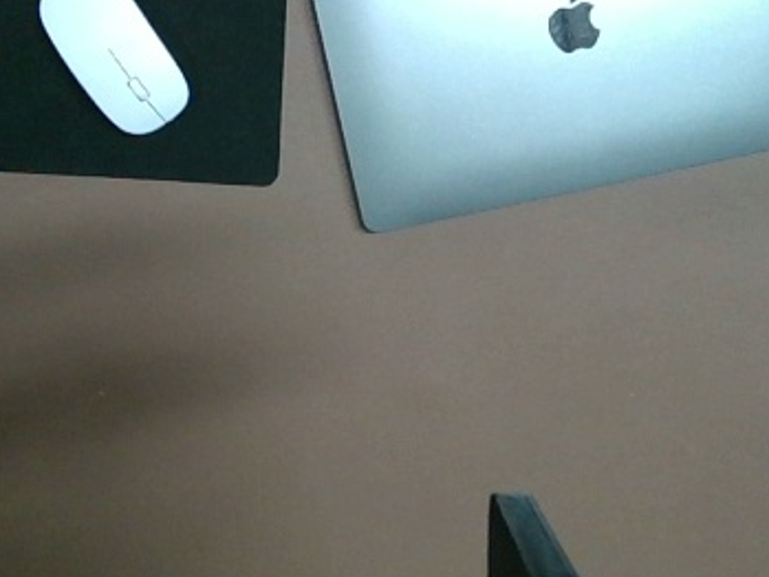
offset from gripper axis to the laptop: 18.5cm to the right, 14.1cm up
